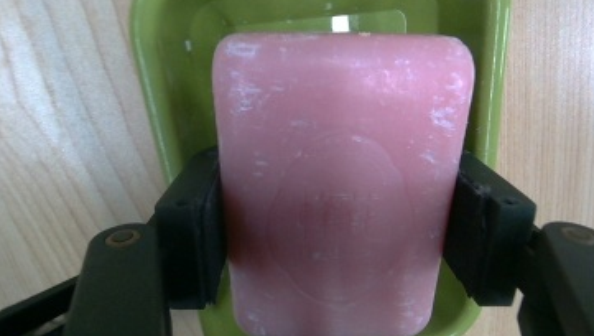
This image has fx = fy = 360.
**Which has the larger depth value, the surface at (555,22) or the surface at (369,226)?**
The surface at (555,22).

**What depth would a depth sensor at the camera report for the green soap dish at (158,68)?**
8.1 cm.

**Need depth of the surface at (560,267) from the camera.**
6.0 cm.

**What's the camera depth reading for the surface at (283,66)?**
6.9 cm.

